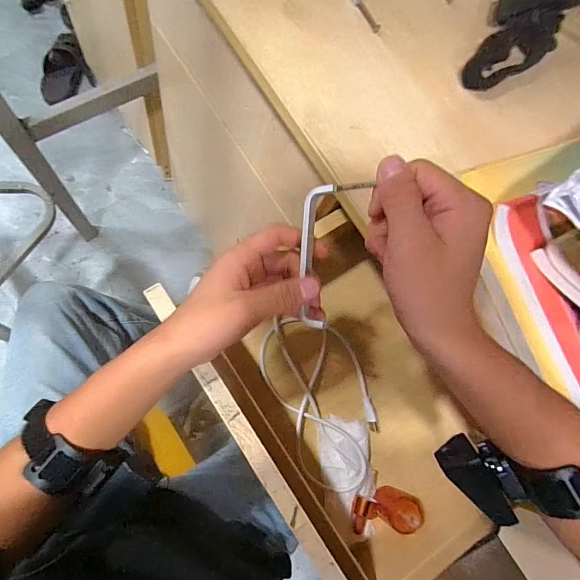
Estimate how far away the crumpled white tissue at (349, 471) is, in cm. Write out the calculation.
Opposite edges: (339, 417), (351, 525)
Real span ≈ 12.4 cm
Span in pixels = √((351 - 339)² + (525 - 417)²) = 109 px
Focal length ≈ 360 px
Depth = focal length × real span / span in pixels = 360 × 12.4 / 109 = 41.0 cm
